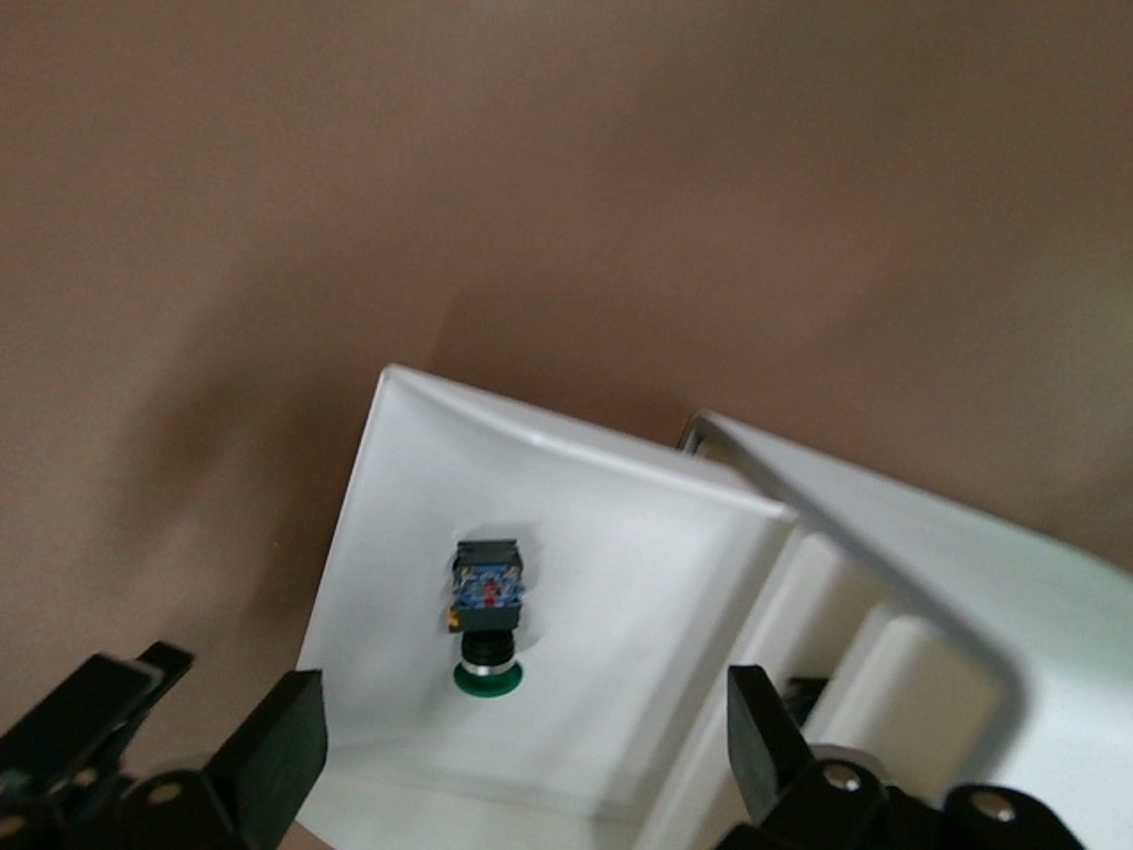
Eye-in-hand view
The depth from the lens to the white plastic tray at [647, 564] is 39.2 cm.
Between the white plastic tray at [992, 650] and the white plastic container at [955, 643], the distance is 1.4 cm.
